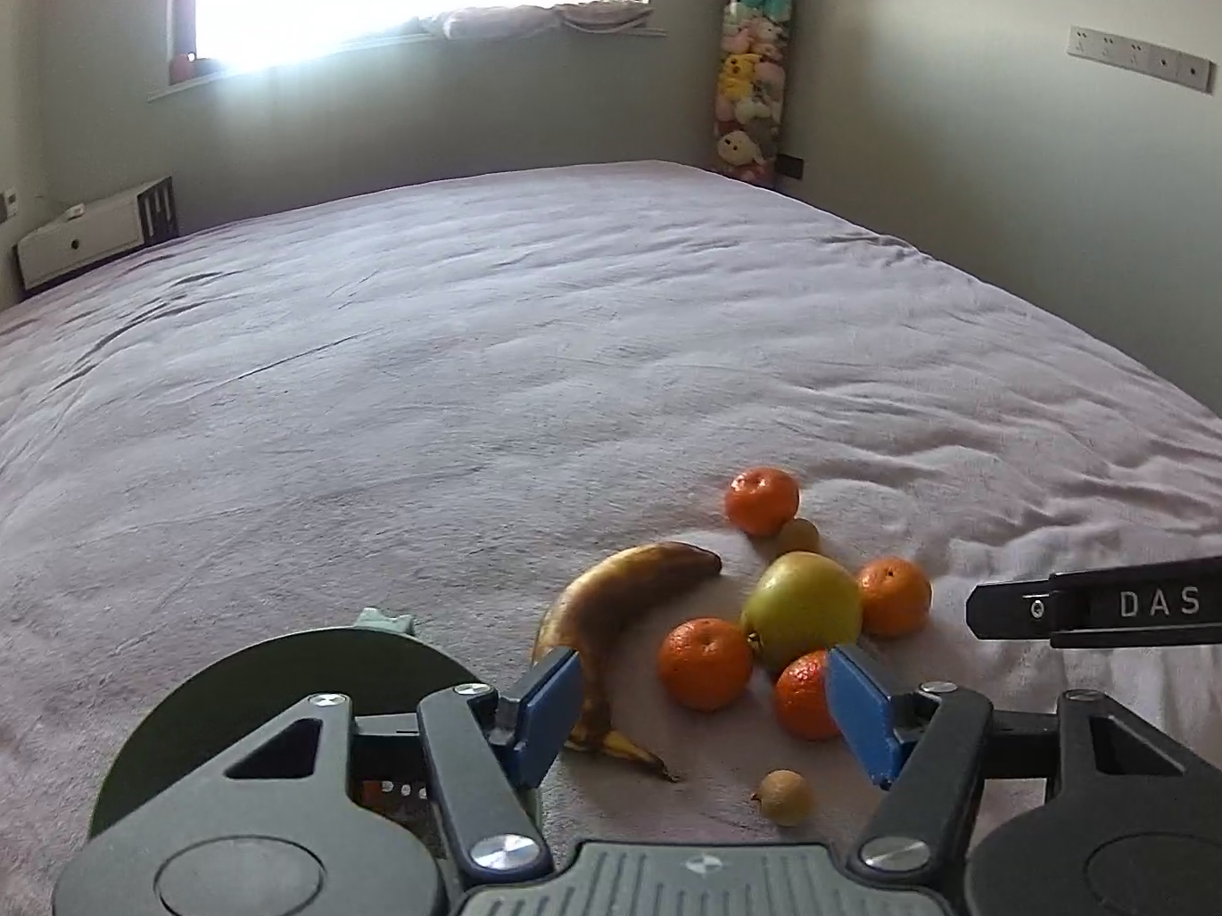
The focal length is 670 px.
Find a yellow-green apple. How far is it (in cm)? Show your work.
Location: (803, 611)
Edges: (744, 627), (857, 584)
Span in the image = √((857 - 744)² + (627 - 584)²) = 121 px
Physical span ≈ 6.4 cm
Distance from the camera = focal length × physical span / span in the image = 670 × 6.4 / 121 = 35.4 cm
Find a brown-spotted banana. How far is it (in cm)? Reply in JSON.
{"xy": [611, 611], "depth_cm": 34.3}
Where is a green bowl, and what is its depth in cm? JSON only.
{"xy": [254, 673], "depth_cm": 23.9}
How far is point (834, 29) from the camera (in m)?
1.918
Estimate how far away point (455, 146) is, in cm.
191.1
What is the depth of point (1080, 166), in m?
1.386
